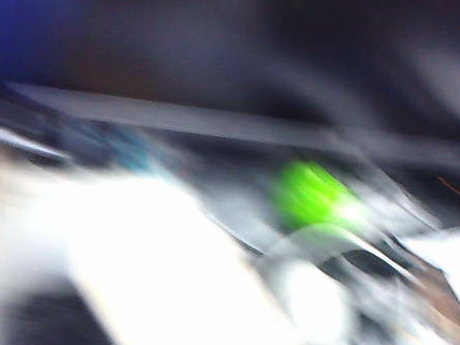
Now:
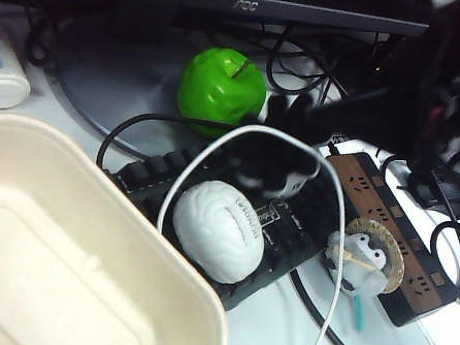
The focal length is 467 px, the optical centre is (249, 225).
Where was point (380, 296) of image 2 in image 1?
out of view
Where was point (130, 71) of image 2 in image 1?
[236, 175]
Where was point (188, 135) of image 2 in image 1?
[276, 225]
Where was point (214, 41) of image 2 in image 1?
[301, 154]
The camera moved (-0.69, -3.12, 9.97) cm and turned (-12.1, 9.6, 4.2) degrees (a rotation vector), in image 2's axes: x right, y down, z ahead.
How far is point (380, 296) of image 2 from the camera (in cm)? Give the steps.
Match in image 1: out of view, so can't triangulate
Depth by eye ≈ 47.7 cm
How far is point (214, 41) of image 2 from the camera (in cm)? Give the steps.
Match in image 1: (301, 154)
Lens distortion: small
With the camera's turn undone = (301, 154) rotated by (12.1, -9.6, -4.2) degrees = (214, 48)
Disparity in y = 48 - 41 = 7 px, too small to triangulate
Depth by eye ≈ 57.5 cm
